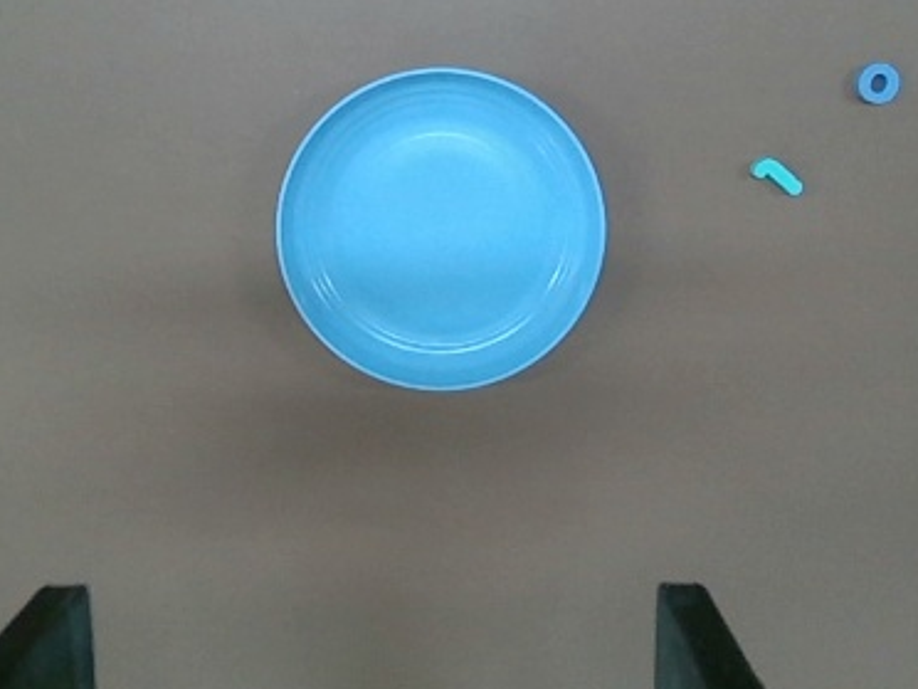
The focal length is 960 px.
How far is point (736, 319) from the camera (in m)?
0.614
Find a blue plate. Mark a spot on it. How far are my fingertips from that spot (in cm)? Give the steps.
Where the fingertips would meet: pixel (376, 604), depth ≈ 16.4 cm
Blue plate: pixel (442, 206), depth ≈ 59.0 cm
Ahead = object depth − fingertip depth = 59.0 − 16.4 = 42.6 cm
Right of the fingertips ≈ 1.4 cm
Down from the fingertips ≈ -8.5 cm
Total distance = √(ahead² + right² + down²) = √(42.6² + 1.4² + (-8.5)²) = 43.5 cm
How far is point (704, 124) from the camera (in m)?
0.589
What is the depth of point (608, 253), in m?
0.604
